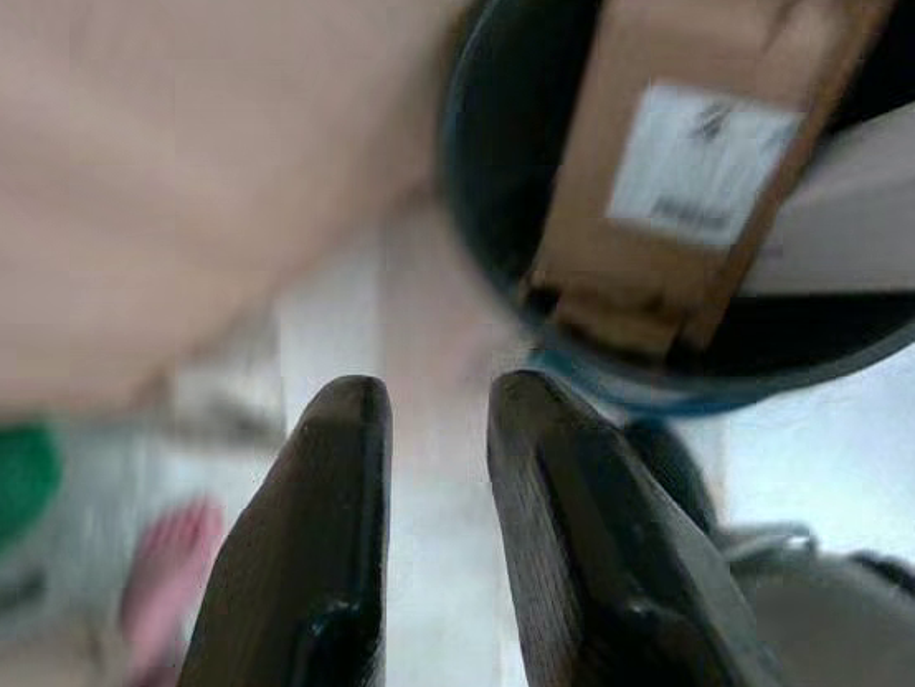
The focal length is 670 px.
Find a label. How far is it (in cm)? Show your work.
Location: (704, 151)
Endpoints: (682, 239), (724, 95)
Size in the image = sqrt((724 - 682)^2 + (239 - 95)^2) = 150 px
Real size: about 8.9 cm
Depth = focal length * real size / size in the image = 670 * 8.9 / 150 = 39.8 cm
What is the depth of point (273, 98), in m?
0.361
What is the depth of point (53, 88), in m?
0.270
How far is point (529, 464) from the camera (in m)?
0.073
